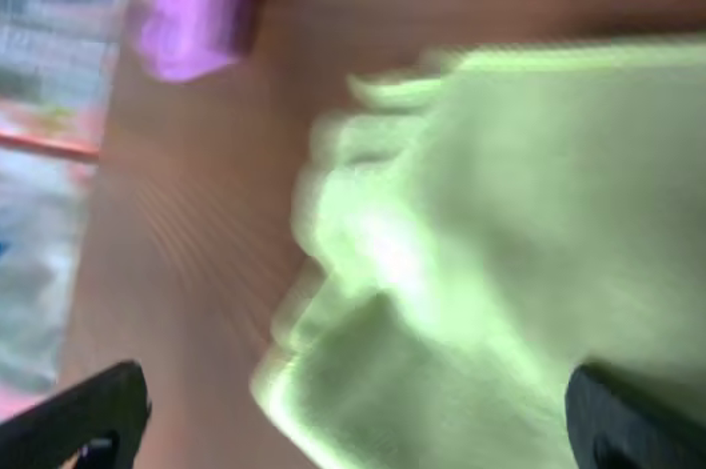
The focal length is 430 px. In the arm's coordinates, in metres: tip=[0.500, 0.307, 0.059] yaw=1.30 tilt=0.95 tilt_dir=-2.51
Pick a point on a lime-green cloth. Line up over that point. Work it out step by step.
Lime-green cloth: pixel (539, 208)
Spot straight below the gripper: (469, 368)
Offset right in the picture ~ 0.024 m
Offset up in the picture ~ 0.045 m
Picture right, in the arm's axes = (cos(yaw), sin(yaw)) = (cos(1.30), sin(1.30)) = (0.267, 0.964)
Picture up, in the arm's axes = (-sin(yaw), cos(yaw)) = (-0.964, 0.267)
Move = offset right * picture right + offset up * picture up = 0.024 * (0.267, 0.964) + 0.045 * (-0.964, 0.267) = (-0.037, 0.035) m
Target = tip + move = (0.500, 0.307) + (-0.037, 0.035) = (0.463, 0.342) m
Distance to move = sqrt((-0.037)**2 + 0.035**2) = 0.051 m
Lined up to begin with (within 0.02 m)? 0.051 >= 0.02, so no
